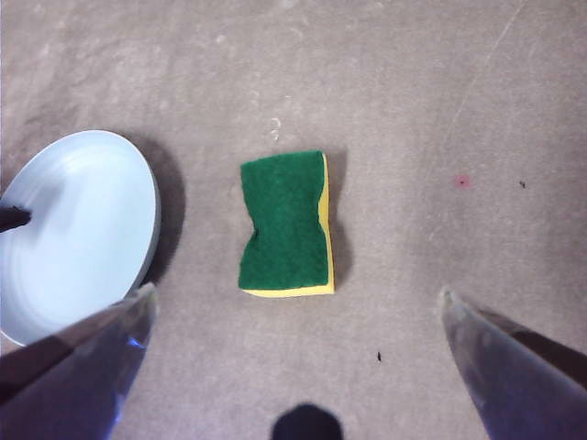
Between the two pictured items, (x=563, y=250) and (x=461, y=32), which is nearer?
(x=563, y=250)

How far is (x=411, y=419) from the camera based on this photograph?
26.1 cm

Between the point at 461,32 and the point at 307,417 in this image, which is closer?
the point at 307,417

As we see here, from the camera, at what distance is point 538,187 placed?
0.899 feet

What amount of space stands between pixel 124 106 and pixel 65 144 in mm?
69

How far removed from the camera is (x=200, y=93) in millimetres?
402

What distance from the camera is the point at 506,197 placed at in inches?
10.98

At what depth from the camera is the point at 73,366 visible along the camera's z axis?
8.5cm

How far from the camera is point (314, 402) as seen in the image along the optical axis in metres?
0.28

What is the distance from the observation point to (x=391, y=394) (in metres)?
0.27

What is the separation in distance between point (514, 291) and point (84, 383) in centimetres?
24.9

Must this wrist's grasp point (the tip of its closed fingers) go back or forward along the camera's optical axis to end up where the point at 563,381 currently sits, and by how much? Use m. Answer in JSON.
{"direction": "back", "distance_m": 0.054}

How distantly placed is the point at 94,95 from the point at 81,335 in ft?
1.41

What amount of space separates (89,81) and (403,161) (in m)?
0.37

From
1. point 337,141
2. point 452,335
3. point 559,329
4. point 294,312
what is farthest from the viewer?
point 337,141

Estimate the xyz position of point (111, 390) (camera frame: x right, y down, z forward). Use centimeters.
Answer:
(-4.5, 4.1, 10.0)

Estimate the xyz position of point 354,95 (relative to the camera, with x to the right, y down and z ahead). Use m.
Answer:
(0.044, -0.102, 0.343)

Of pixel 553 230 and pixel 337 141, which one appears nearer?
pixel 553 230

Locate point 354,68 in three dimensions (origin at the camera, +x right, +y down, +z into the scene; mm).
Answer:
(45, -127, 350)

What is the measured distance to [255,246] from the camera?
0.30 metres

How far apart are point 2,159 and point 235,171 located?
309 mm

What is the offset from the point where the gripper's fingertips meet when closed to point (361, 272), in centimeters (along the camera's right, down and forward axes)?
(4.4, 1.3, 16.5)

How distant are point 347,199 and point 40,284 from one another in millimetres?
300

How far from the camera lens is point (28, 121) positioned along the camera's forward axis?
48.0 centimetres

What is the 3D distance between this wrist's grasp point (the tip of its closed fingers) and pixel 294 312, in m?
0.18

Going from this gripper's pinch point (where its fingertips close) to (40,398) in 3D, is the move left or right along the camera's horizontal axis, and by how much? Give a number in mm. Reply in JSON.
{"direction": "left", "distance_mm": 48}

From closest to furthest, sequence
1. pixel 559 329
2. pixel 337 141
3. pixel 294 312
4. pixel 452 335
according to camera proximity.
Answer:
1. pixel 452 335
2. pixel 559 329
3. pixel 294 312
4. pixel 337 141
